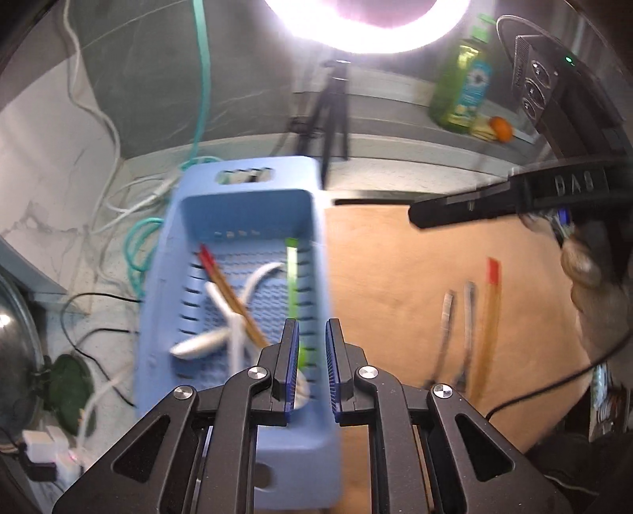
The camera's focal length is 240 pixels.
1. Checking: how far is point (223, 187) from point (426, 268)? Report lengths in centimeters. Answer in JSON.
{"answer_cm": 26.6}
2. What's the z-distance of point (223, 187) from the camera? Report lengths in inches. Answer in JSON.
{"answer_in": 10.5}
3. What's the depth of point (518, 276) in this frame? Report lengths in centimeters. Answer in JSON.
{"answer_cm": 28.0}
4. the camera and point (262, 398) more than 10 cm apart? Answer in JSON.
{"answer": false}
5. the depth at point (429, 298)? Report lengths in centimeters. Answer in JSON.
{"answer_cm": 26.1}
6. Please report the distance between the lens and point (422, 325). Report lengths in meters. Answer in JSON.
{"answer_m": 0.245}
